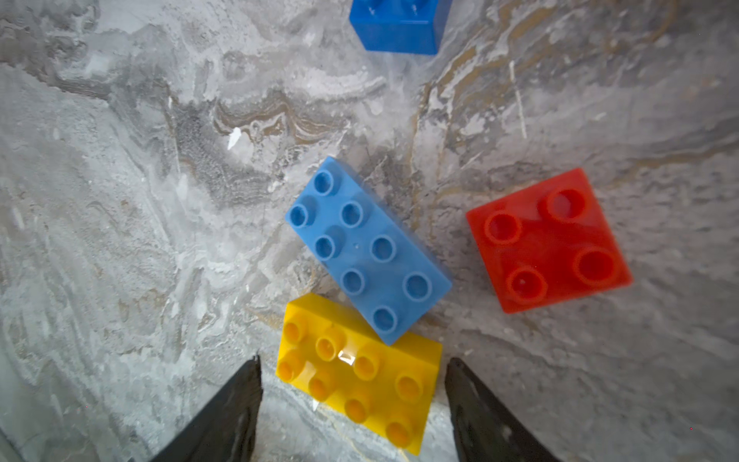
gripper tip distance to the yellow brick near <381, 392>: 0.010 m
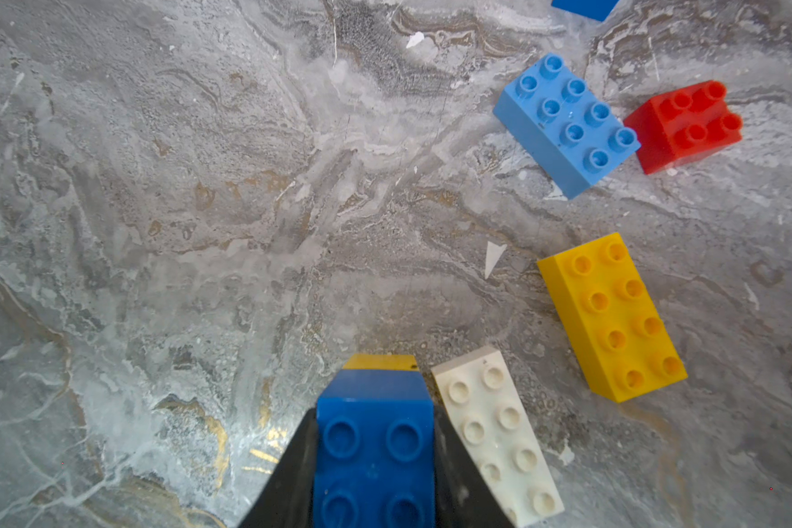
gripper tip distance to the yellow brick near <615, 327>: 0.112 m
